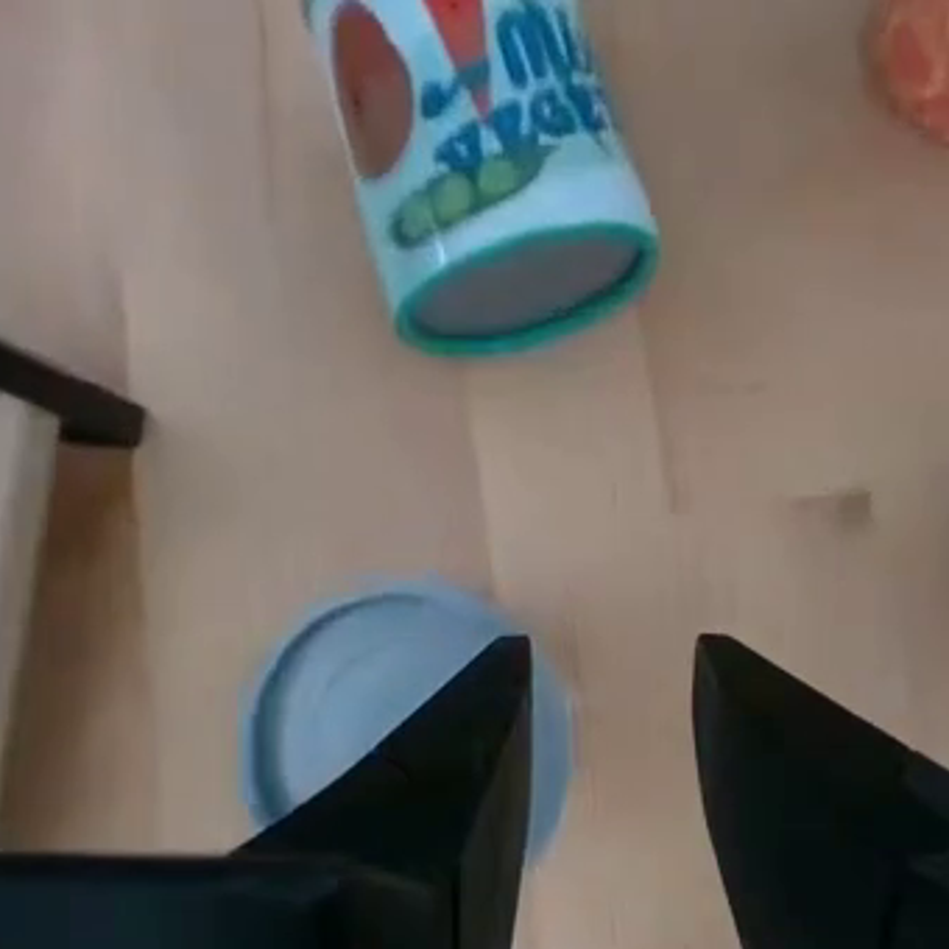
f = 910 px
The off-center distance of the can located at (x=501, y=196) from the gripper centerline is 0.6in to the left.
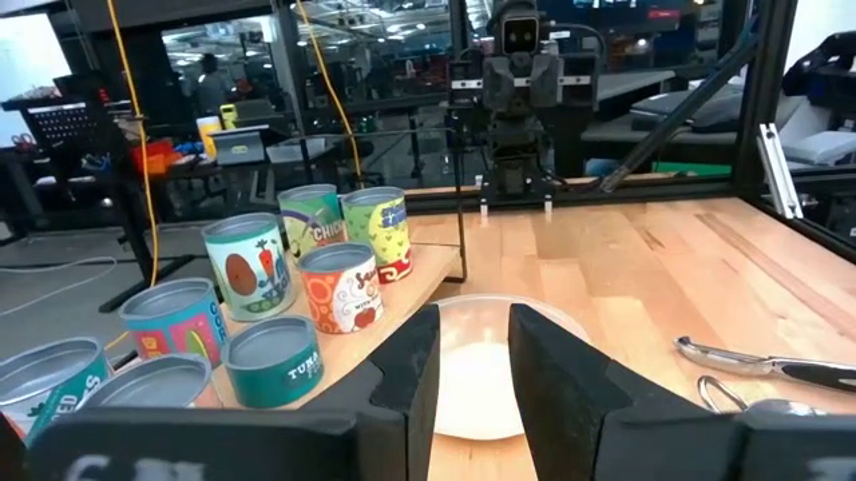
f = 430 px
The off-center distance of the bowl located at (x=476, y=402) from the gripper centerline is 0.9in to the right.
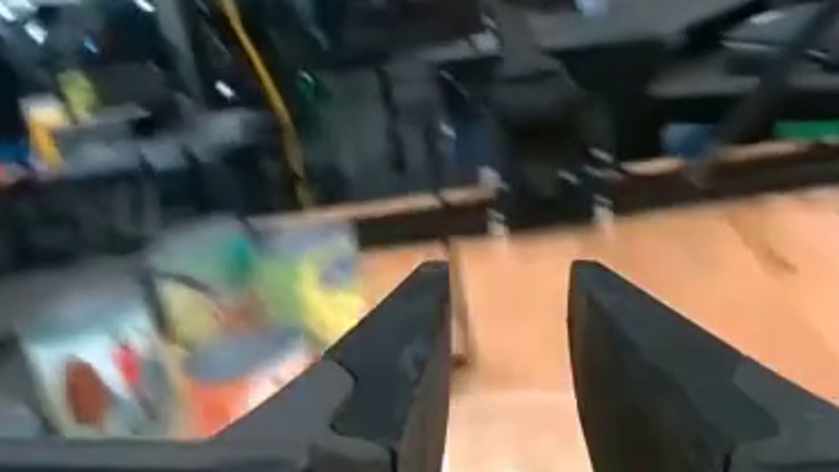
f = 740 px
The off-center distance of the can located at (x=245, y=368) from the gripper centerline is 4.1in to the left.
